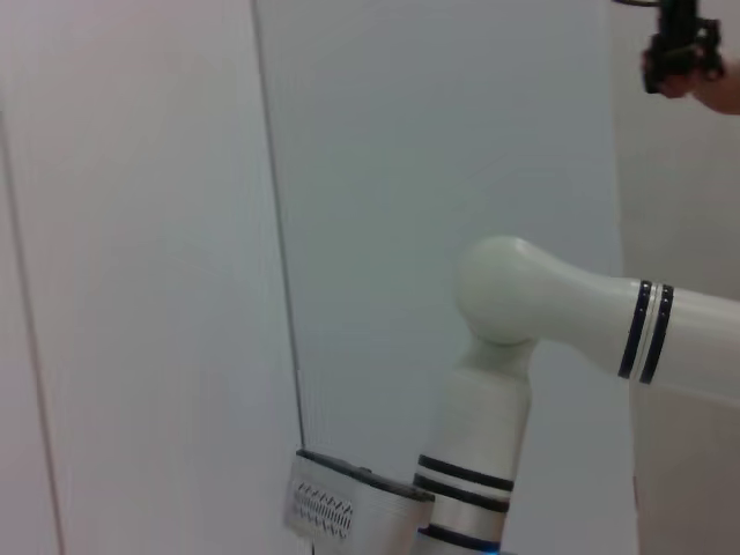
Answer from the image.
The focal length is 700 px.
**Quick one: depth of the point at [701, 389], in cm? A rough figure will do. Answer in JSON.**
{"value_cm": 43}

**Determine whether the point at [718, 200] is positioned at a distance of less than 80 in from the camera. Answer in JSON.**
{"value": true}

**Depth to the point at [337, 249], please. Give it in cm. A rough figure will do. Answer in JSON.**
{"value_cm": 82}

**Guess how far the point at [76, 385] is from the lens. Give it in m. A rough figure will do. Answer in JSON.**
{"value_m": 0.54}

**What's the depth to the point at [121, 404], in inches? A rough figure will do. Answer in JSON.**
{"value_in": 23}

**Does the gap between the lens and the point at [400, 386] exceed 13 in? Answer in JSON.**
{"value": true}

